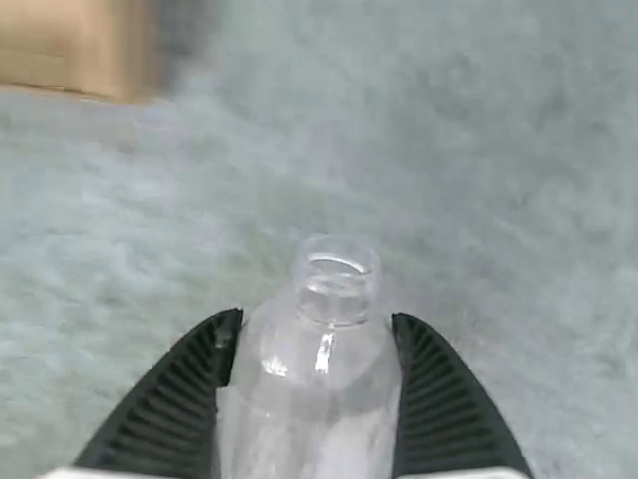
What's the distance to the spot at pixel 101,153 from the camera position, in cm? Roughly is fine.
It's 20cm away.
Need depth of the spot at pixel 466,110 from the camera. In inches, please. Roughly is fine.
8in, roughly.
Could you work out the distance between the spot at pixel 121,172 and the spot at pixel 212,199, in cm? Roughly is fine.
Straight line: 4cm.
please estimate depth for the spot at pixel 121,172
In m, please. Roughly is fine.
Maybe 0.21m.
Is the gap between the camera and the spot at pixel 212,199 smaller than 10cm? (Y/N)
N
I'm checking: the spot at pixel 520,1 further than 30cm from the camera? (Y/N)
N
